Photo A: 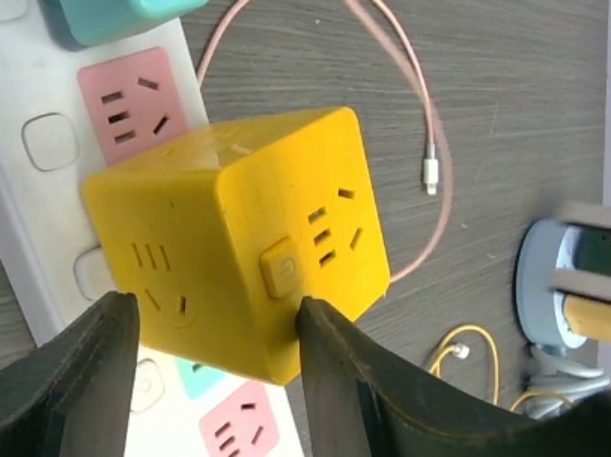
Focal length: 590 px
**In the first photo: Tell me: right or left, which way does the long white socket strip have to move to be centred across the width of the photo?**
Right.

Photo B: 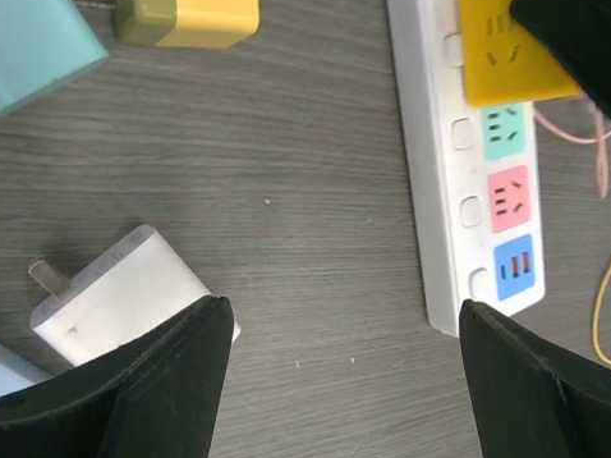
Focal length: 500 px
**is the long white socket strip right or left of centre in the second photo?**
Right.

